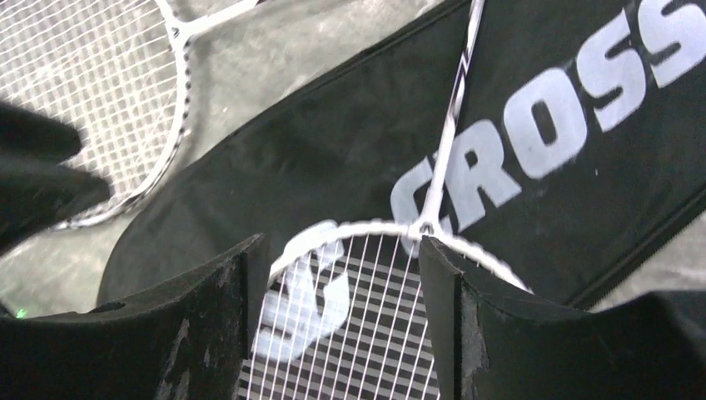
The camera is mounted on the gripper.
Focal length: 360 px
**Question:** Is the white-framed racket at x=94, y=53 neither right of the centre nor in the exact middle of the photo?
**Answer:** Yes

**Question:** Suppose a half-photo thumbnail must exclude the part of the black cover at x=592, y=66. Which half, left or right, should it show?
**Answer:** Left

